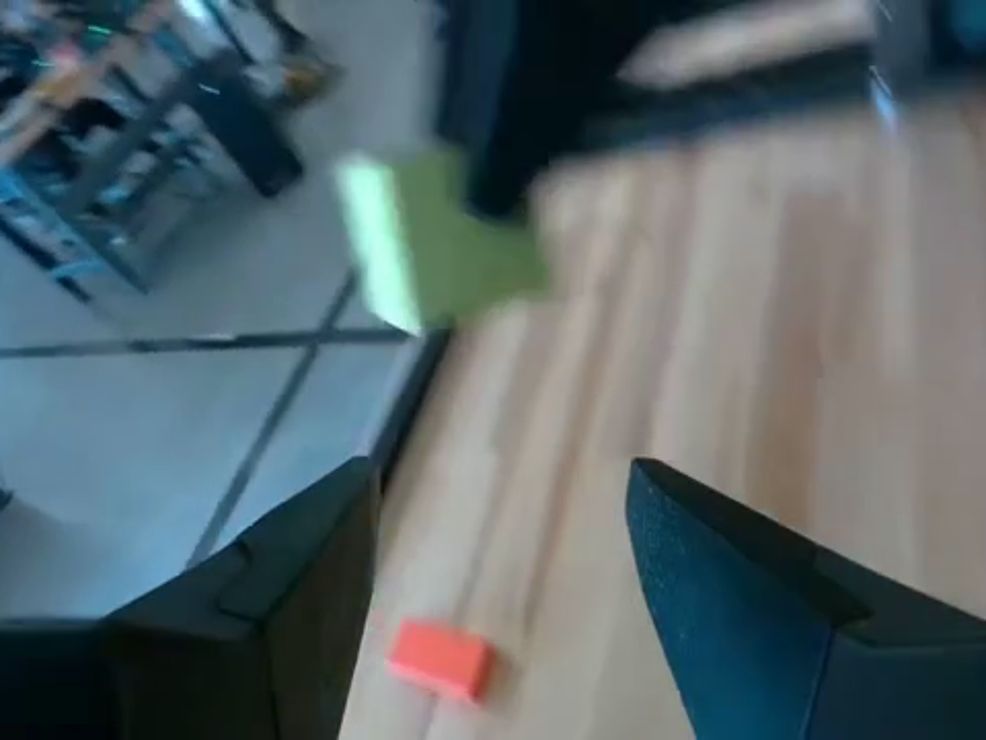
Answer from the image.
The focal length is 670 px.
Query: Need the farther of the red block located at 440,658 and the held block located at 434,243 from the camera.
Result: The red block
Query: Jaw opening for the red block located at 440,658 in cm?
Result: Approx. 3.5 centimetres
